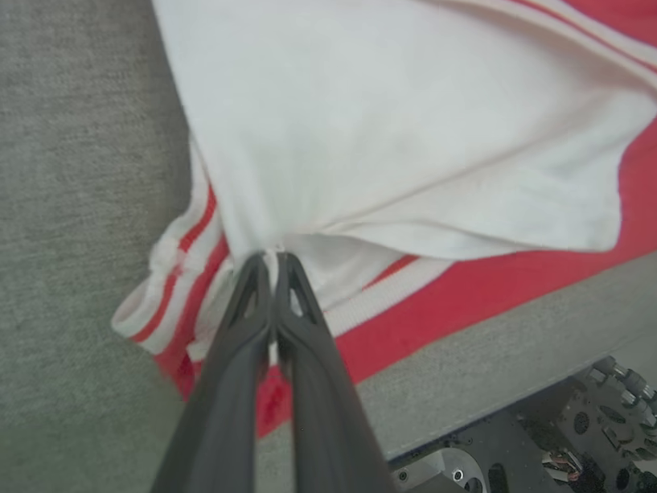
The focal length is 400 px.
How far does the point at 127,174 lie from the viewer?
9.2 centimetres

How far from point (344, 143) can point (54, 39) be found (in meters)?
0.078

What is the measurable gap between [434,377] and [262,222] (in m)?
0.086

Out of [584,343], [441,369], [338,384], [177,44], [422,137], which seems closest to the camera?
[338,384]

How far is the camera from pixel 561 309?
0.171 m

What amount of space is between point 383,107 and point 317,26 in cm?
2.9

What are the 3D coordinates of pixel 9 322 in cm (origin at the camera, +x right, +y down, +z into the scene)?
(-7.7, 1.9, 8.3)

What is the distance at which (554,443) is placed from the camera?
1.640ft

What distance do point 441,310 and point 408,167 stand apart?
0.050 metres

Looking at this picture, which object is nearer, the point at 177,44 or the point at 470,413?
the point at 177,44

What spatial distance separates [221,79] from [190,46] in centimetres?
1.1

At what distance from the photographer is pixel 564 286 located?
16.9cm

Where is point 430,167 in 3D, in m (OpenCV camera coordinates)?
(0.030, -0.024, 0.123)

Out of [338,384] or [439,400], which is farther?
[439,400]

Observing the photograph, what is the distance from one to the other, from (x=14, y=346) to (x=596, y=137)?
17.5 cm

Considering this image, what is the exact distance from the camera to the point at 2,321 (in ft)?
0.269

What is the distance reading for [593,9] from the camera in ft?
0.488

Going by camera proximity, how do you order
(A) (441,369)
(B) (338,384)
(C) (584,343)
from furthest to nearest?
(C) (584,343)
(A) (441,369)
(B) (338,384)

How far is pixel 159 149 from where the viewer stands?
9.5 centimetres

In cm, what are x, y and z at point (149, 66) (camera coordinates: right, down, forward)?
(-4.5, -4.6, 9.2)

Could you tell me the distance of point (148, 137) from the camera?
0.094 m

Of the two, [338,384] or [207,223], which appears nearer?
[338,384]

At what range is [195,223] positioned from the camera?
95 mm
